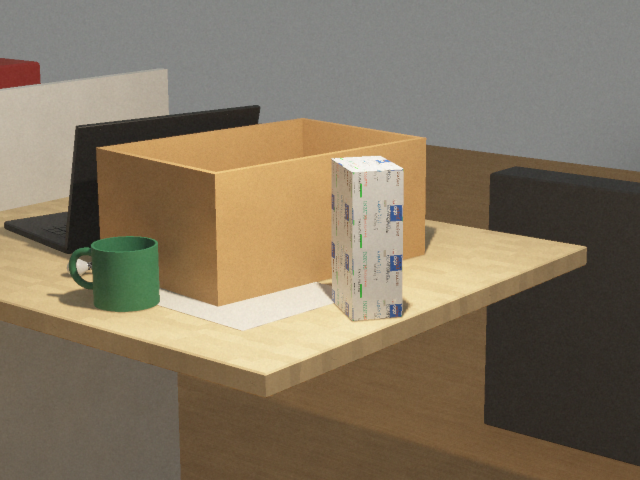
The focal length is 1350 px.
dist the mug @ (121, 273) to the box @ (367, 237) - 0.31 meters.
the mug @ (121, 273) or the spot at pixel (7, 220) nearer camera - The mug @ (121, 273).
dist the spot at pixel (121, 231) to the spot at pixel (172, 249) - 0.11 meters.
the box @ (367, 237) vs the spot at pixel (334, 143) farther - The spot at pixel (334, 143).
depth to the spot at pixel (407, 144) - 1.89 meters.
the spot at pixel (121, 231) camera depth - 1.84 meters.
